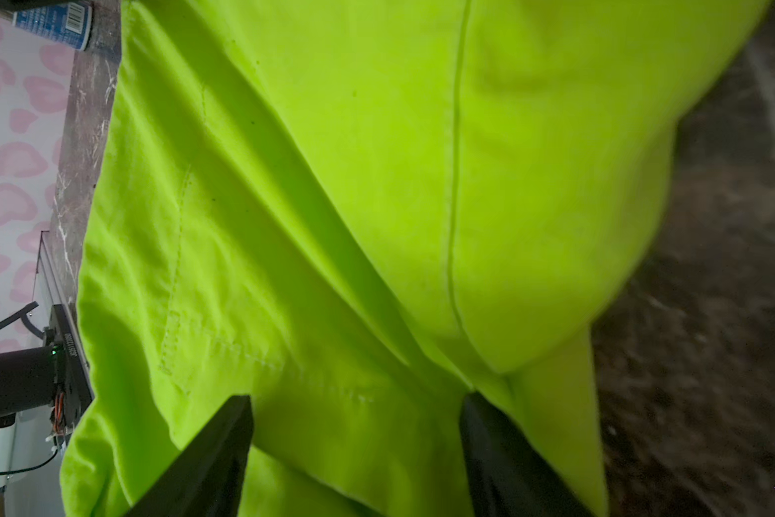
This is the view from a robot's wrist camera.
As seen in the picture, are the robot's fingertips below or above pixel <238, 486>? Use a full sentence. The robot's fingertips appear above pixel <238, 486> in the picture.
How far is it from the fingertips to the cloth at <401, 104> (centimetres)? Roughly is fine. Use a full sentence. The gap between the jaw tips and the cloth at <401, 104> is about 9cm.
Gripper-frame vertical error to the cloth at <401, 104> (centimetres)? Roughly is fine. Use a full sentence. The up/down move of the end effector in its own frame that lines it up with the cloth at <401, 104> is 7cm up.
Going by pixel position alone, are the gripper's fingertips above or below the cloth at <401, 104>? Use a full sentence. The gripper's fingertips appear below the cloth at <401, 104> in the picture.
